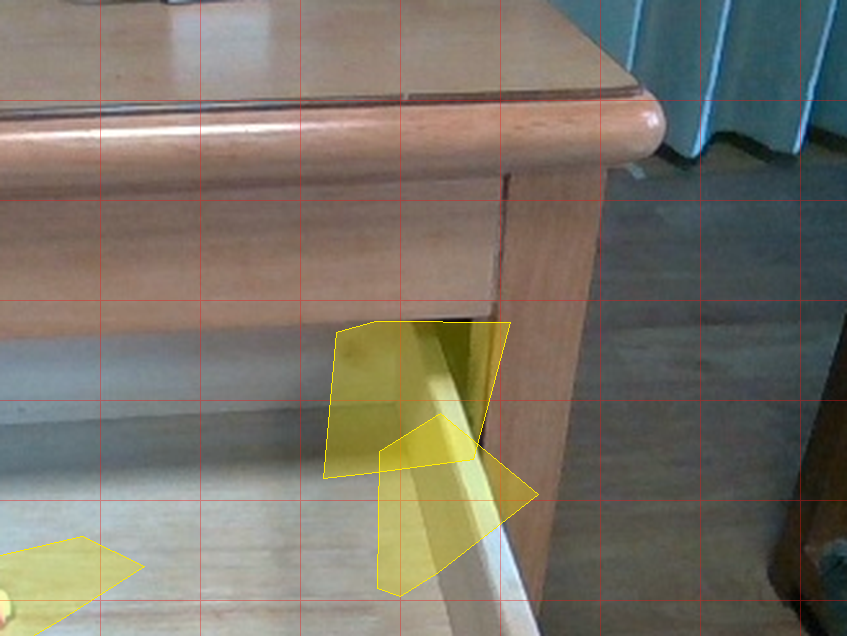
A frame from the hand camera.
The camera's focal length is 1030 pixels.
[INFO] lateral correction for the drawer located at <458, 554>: right
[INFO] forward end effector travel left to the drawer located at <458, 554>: 0.219 meters
